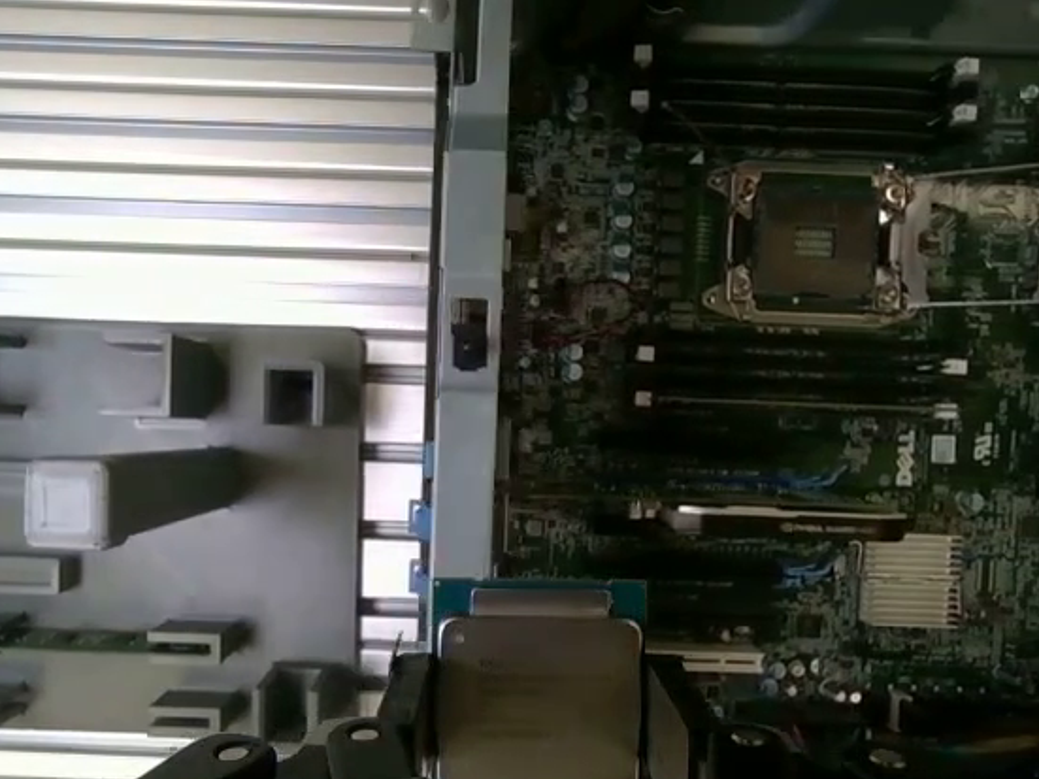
> Going left to right through the image, is the finned heatsink the first of the cpu and the finned heatsink you would count?
Options: yes | no
no
> If only the right half of the picture were blacked out, would the finned heatsink be mostly blacked out too?
Options: no | yes
yes
> Suppose a depth sensor read the finned heatsink as exactly as far away as the cpu, and the reading for the cpu was accurate. Was the reading for the finned heatsink too high or too low?
Options: too low | too high
too low
> Which of the finned heatsink or the cpu would a ball rolled straight from the camera at constant speed hit first, if aimed at each in turn?
Options: the finned heatsink | the cpu
the cpu
